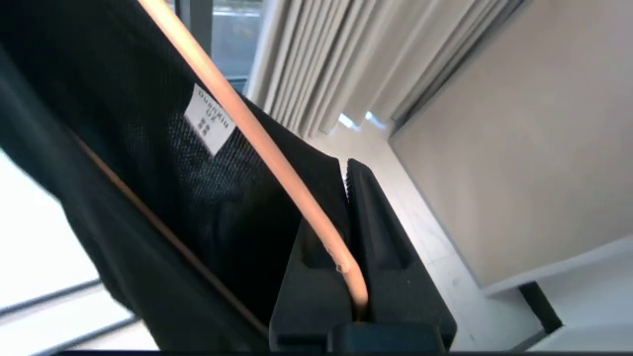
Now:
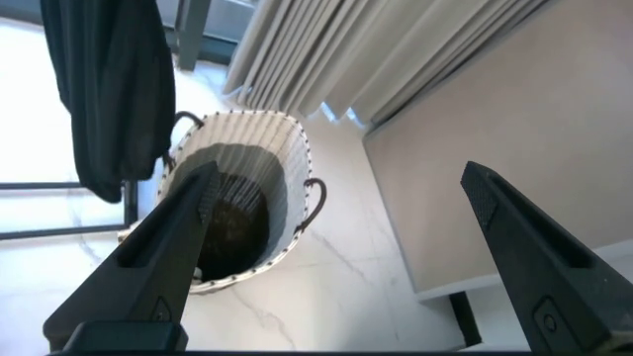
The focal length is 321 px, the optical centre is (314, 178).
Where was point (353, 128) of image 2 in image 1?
[375, 129]
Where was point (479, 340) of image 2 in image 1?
[559, 324]
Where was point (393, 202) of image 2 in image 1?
[436, 199]
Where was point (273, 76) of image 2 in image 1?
[288, 106]
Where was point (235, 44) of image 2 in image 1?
[245, 80]
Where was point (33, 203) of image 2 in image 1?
[95, 300]
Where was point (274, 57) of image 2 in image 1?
[285, 88]
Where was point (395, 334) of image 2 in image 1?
[469, 337]
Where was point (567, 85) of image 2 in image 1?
[613, 46]
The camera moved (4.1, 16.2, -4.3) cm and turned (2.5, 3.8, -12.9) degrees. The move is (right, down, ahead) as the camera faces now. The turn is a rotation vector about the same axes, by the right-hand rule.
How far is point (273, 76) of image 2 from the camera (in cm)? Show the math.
In image 1: (288, 106)
Lens distortion: small
Corrected for the turn = (288, 106) rotated by (-2.5, -3.8, 12.9) degrees = (282, 114)
Disparity in y = 114 − 76 = 38 px
Pixels from centre = 114 − 178 = -64 px
Depth = (focal length × move down − pixels from centre × move ahead) / disparity = (321 × 16.2 − (-64) × (-4.3)) / 38 = (5200.2 − 275.2) / 38 = 4925 / 38 = 129.6 cm
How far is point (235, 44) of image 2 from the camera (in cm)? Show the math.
In image 1: (245, 80)
Lens distortion: small
Corrected for the turn = (245, 80) rotated by (-2.5, -3.8, 12.9) degrees = (246, 78)
Disparity in y = 78 − 44 = 34 px
Pixels from centre = 78 − 178 = -100 px
Depth = (focal length × move down − pixels from centre × move ahead) / disparity = (321 × 16.2 − (-100) × (-4.3)) / 34 = (5200.2 − 430) / 34 = 4770.2 / 34 = 140.3 cm
